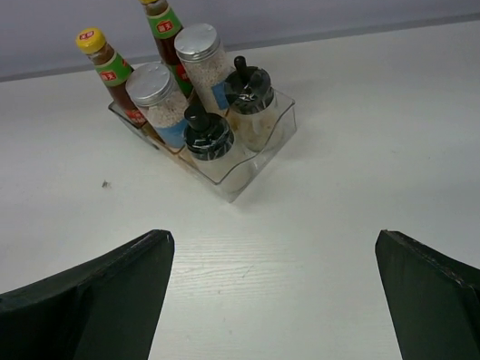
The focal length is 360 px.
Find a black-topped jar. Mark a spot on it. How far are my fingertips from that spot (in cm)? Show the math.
Where the fingertips would meet: pixel (272, 238), depth ≈ 14.9 cm
Black-topped jar: pixel (250, 96), depth ≈ 43.8 cm
Ahead = object depth − fingertip depth = 43.8 − 14.9 = 28.9 cm
Right of the fingertips ≈ -2.7 cm
Down from the fingertips ≈ -13.3 cm
Total distance = √(ahead² + right² + down²) = √(28.9² + (-2.7)² + (-13.3)²) = 31.9 cm
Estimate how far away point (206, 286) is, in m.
0.455
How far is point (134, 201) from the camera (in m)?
0.532
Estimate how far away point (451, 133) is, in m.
0.496
